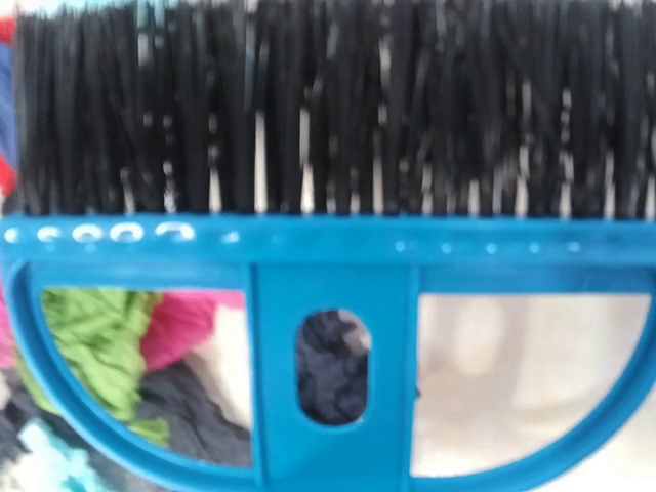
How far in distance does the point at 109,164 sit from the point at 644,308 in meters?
0.131

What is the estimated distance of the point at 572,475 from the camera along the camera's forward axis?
13.1 centimetres

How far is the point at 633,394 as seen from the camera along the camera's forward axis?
74 millimetres

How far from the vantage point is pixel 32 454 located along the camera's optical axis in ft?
0.508

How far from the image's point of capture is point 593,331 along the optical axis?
130 mm

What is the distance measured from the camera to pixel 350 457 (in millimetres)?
78

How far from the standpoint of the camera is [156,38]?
0.217ft

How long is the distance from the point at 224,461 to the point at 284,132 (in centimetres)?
12.3

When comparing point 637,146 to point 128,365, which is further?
point 128,365

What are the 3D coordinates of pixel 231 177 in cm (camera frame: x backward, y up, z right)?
(-6.9, 0.9, -1.2)

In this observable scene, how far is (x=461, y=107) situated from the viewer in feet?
0.213

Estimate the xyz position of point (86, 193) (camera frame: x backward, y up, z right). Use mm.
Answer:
(-71, 8, -34)

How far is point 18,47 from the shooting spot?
6.8 cm

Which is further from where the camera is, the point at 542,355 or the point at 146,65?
the point at 542,355

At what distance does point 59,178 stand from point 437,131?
5.3 cm

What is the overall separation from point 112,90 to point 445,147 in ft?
0.150

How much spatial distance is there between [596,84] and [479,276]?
30 mm

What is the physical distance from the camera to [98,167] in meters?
0.070

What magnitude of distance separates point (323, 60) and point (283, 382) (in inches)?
1.80

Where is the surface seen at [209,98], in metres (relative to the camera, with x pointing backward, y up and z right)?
(-0.067, 0.020, -0.015)
